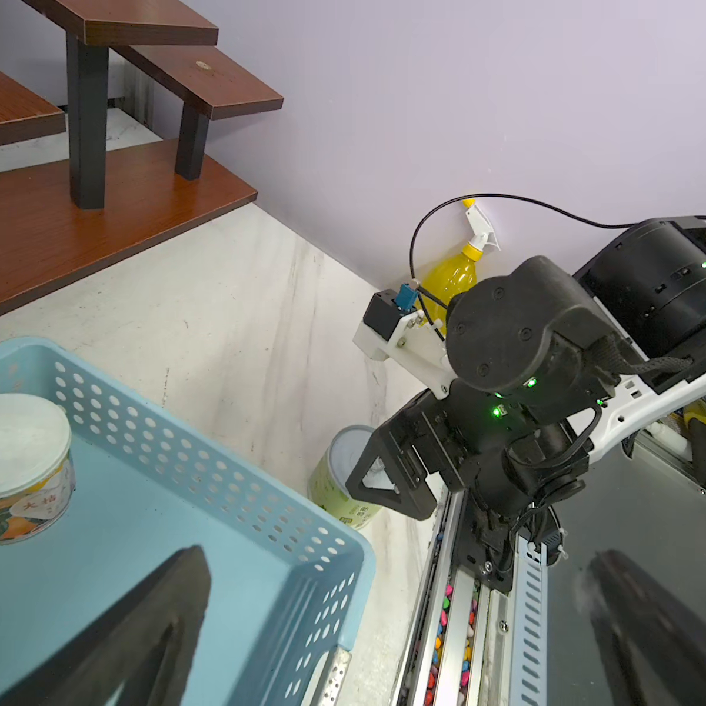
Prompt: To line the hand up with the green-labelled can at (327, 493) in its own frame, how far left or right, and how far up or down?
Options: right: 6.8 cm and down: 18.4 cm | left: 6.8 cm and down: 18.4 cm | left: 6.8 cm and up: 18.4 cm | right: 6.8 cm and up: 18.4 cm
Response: left: 6.8 cm and down: 18.4 cm

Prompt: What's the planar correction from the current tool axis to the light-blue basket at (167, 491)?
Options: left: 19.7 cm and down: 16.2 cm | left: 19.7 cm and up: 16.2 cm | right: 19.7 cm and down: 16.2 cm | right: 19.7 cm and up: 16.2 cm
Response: left: 19.7 cm and down: 16.2 cm

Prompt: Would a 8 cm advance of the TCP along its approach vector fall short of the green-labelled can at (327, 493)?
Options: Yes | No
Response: Yes

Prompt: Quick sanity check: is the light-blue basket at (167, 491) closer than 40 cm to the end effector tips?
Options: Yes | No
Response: Yes

